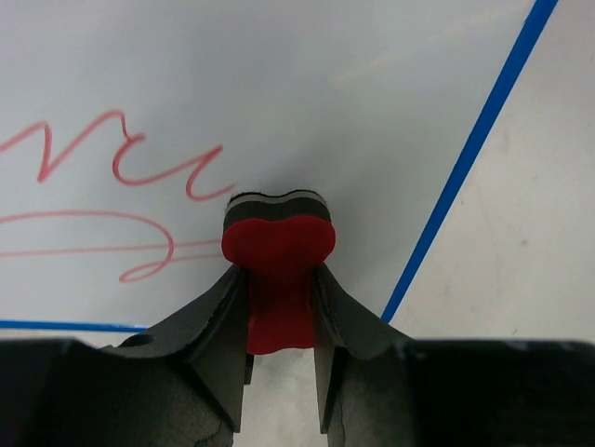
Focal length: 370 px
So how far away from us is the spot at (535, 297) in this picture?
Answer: 23.4cm
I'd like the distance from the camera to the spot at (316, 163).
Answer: 13.3cm
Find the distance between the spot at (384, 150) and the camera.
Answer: 13.1cm
